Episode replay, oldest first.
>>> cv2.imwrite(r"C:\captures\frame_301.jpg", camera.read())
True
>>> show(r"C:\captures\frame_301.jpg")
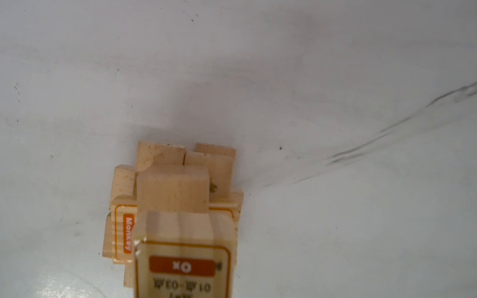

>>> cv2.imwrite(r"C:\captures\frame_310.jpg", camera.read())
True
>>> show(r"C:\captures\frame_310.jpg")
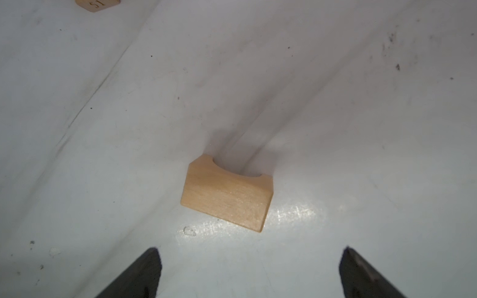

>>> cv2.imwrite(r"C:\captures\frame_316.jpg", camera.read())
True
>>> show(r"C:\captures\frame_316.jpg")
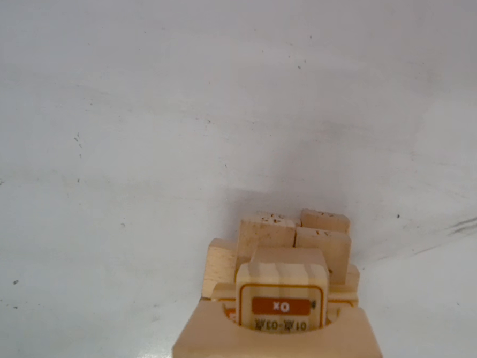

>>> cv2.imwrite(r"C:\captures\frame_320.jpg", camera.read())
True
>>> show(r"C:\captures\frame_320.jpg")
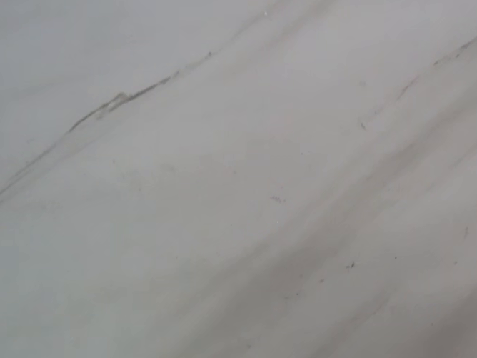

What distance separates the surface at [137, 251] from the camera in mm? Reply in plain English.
The camera is 226 millimeters from the surface at [137, 251].
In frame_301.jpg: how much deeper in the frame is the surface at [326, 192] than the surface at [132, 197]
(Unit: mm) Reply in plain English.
The surface at [326, 192] is farther by 67 millimeters.
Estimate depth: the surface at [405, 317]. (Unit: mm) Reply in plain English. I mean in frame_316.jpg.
Roughly 192 millimeters.
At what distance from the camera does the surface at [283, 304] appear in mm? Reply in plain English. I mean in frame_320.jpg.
195 millimeters, roughly.
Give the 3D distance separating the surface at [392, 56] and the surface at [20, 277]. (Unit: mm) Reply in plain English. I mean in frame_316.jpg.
Looks like 232 millimeters.
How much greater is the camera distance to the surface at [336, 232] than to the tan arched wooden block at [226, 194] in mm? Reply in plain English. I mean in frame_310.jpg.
Estimated 23 millimeters.
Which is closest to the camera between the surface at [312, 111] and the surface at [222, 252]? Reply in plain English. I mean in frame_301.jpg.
The surface at [222, 252], by the look of it.
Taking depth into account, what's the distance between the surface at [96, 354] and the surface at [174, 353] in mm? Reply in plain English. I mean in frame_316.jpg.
That's roughly 142 millimeters.
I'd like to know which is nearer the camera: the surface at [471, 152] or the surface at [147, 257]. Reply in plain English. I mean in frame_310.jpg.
Looks like the surface at [147, 257].
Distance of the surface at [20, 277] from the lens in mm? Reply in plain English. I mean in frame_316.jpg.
Its depth is about 220 millimeters.
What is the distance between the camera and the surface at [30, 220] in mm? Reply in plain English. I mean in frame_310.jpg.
About 206 millimeters.
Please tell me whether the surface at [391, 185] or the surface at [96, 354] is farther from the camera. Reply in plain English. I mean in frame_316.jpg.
the surface at [96, 354]
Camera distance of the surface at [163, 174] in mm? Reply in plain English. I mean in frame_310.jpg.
It's roughly 176 millimeters from the lens.
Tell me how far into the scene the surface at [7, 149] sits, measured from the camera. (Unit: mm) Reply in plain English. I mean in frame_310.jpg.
Close to 196 millimeters.
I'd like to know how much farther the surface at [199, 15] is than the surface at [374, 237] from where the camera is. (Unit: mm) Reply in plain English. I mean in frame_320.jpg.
Close to 98 millimeters.
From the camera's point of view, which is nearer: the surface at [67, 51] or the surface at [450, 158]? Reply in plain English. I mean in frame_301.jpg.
Going with the surface at [67, 51].
